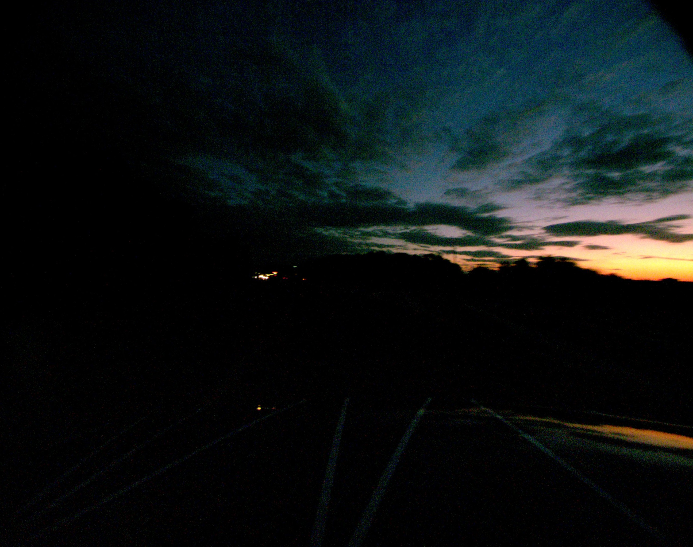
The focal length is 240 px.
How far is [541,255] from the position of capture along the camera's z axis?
200ft

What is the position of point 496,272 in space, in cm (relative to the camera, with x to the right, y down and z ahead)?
(3969, -100, 6485)

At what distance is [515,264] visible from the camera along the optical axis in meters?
62.0

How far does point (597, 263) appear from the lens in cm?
6480

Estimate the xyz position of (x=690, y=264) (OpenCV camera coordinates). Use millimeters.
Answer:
(97451, -3457, 69171)

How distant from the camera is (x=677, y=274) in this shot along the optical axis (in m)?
70.6

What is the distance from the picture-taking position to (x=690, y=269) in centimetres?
6895

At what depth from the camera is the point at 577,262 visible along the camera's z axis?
6419 cm

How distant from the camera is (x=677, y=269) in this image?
233 ft

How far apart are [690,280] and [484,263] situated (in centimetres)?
5848

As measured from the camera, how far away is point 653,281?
73275mm

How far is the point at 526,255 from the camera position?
215 ft

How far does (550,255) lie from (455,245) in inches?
963

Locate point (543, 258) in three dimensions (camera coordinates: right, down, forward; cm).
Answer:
(4879, -443, 6073)
